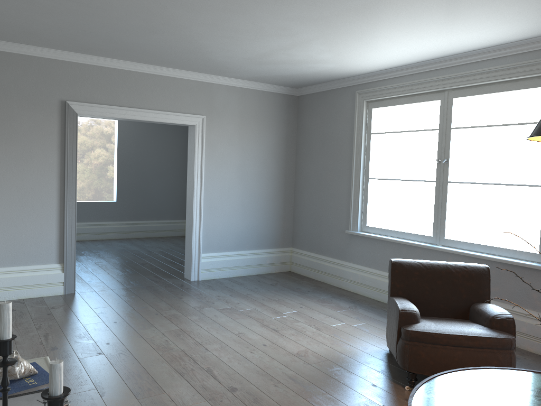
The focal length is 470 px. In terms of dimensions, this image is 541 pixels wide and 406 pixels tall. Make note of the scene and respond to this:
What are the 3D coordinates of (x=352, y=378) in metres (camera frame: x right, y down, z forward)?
(0.60, 1.31, 3.44)

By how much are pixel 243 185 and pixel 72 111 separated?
243 centimetres

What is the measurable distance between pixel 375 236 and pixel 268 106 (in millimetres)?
2472

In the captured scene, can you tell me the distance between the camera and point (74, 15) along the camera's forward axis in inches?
155

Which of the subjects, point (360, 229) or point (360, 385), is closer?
point (360, 385)

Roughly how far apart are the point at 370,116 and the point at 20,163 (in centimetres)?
408

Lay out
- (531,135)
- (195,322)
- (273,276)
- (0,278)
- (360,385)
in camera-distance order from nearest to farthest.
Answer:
(531,135)
(360,385)
(195,322)
(0,278)
(273,276)

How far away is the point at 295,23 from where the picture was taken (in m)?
3.92

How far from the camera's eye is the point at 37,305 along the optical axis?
4.93m

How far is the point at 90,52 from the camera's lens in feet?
17.0

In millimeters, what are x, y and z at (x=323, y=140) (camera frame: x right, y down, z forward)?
(736, -826, 6555)

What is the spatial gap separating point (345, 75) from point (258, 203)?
7.05 feet

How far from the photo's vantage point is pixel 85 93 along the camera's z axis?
5.39 m

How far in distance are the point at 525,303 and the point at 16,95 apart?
5468 millimetres

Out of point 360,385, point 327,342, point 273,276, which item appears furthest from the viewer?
point 273,276

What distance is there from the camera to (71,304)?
500 cm

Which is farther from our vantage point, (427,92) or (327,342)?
(427,92)

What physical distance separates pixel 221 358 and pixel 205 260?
8.90 ft

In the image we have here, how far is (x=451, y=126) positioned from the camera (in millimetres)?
4882

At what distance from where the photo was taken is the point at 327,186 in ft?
21.3

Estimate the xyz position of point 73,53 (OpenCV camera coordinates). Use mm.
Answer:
(-2197, -1634, 5216)

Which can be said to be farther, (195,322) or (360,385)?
(195,322)

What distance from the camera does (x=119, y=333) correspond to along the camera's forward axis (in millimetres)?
4194
